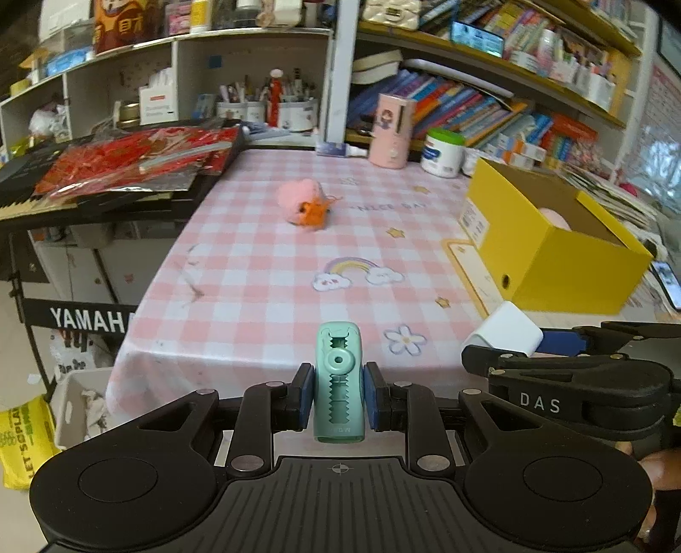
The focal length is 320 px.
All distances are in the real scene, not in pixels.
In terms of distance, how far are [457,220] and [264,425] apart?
509 millimetres

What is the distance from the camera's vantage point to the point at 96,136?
0.505 m

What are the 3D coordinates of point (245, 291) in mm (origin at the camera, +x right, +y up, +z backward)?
(-100, 2, -321)

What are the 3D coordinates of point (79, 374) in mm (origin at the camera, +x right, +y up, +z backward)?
(-905, -280, -789)

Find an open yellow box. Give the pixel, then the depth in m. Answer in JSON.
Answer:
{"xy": [549, 247], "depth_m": 0.286}

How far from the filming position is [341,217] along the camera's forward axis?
18.21 inches

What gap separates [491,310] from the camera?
1.127 feet

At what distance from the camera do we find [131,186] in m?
0.381

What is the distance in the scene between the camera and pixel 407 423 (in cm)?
7.8

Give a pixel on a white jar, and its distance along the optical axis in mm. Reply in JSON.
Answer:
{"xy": [443, 153], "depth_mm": 633}

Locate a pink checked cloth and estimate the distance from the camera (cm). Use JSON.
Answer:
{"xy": [273, 272], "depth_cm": 34.8}

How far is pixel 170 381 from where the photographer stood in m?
0.267

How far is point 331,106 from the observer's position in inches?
24.99

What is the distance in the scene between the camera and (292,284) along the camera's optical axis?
1.107 feet

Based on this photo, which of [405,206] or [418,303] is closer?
[418,303]

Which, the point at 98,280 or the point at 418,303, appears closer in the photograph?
the point at 418,303

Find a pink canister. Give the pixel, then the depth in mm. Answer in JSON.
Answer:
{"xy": [392, 132], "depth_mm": 609}

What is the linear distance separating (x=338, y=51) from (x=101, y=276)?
3.544 ft

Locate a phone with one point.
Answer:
(668, 277)

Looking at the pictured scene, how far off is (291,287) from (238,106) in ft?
2.332

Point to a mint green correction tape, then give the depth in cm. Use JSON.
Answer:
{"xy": [339, 379], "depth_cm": 13.6}

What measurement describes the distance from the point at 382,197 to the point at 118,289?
1063mm

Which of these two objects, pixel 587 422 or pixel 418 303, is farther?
pixel 418 303
